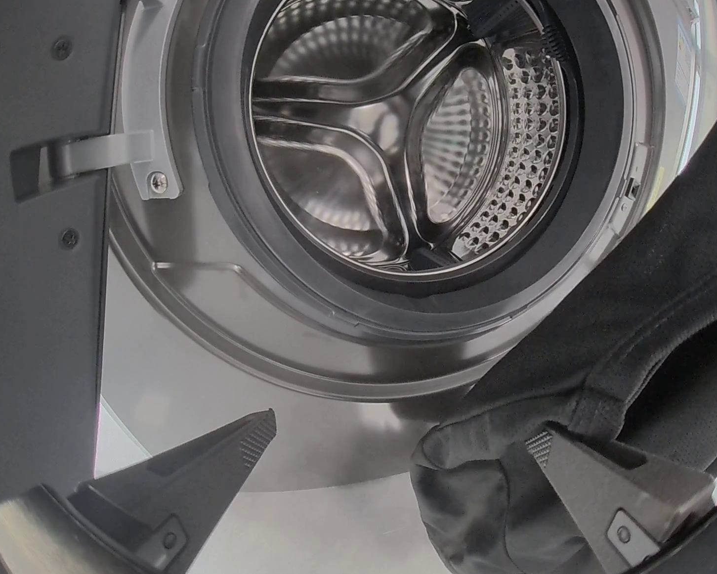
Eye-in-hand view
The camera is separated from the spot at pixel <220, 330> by 156 millimetres.
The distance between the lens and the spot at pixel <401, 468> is 324 millimetres.
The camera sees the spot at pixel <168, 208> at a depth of 114 millimetres.
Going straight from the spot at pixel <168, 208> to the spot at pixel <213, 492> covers 126 millimetres.
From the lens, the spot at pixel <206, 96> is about 90 millimetres away.
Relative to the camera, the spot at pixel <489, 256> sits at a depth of 253 millimetres.
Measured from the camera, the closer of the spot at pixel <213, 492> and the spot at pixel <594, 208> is the spot at pixel <213, 492>.
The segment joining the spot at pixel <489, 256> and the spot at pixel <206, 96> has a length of 270 millimetres.
